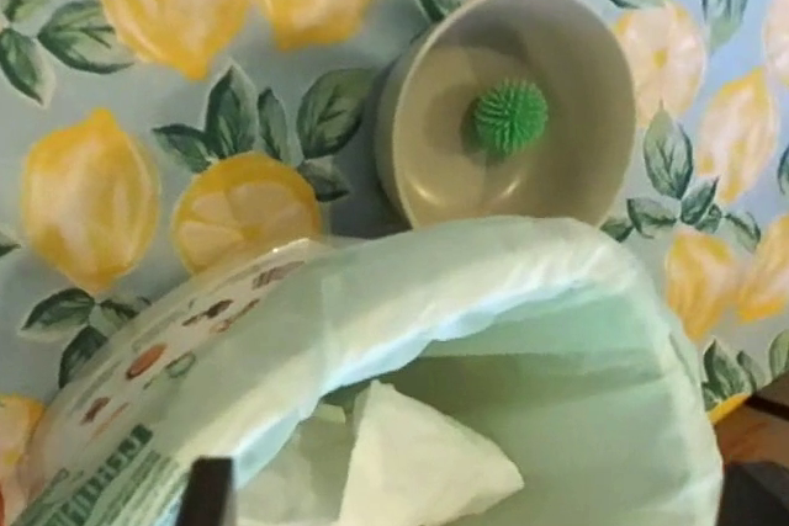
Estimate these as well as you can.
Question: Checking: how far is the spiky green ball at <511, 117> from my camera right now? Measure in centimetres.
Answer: 48.1

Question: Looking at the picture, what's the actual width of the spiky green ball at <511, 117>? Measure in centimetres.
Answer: 4.4

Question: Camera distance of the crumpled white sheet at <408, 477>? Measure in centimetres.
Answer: 36.2

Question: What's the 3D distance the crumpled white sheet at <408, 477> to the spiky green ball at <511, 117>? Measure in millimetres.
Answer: 226

